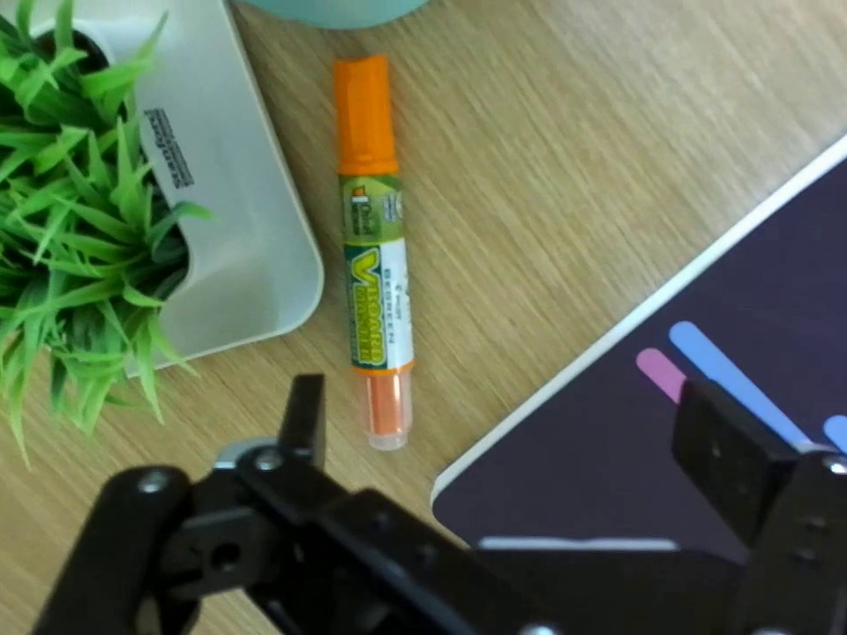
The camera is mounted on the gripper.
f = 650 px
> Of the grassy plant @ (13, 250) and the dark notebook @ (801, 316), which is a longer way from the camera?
It's the dark notebook.
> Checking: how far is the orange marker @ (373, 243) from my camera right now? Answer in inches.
Depth: 7.9in.
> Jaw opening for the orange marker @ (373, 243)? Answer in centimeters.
About 1.9cm, judging by the image.
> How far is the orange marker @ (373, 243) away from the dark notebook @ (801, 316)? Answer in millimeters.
roughly 134mm
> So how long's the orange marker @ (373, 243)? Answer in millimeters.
126mm end to end.
